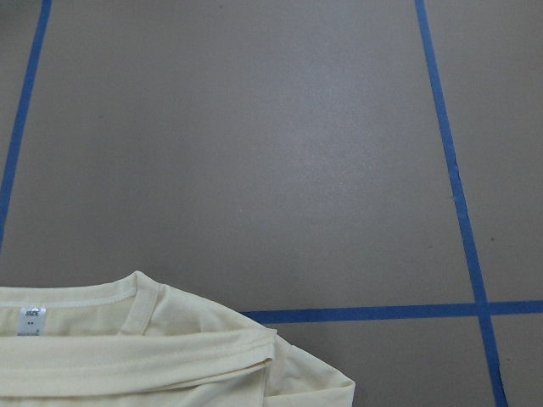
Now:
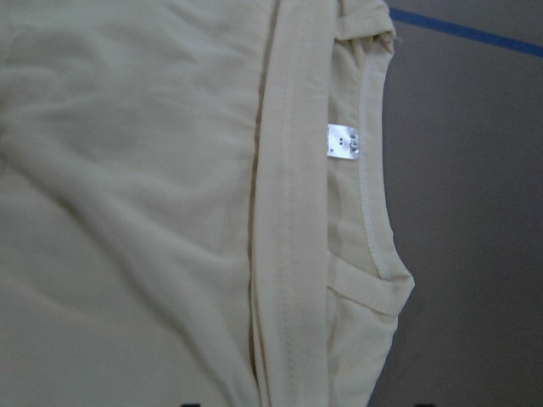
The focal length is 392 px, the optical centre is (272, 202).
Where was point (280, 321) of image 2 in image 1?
out of view
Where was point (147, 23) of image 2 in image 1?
out of view
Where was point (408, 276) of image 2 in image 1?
out of view
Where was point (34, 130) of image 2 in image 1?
out of view
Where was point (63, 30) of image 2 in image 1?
out of view
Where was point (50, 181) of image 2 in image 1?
out of view
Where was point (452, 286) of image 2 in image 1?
out of view
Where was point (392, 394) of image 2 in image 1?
out of view
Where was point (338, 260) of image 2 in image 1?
out of view
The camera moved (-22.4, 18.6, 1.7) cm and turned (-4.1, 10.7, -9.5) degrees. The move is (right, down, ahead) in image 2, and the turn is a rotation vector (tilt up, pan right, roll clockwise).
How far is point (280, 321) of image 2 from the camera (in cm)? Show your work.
Same point in image 1: out of view, so can't triangulate
Depth by eye ≈ 19.0 cm
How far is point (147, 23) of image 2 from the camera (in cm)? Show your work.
Same point in image 1: out of view, so can't triangulate
Depth by eye ≈ 20.8 cm
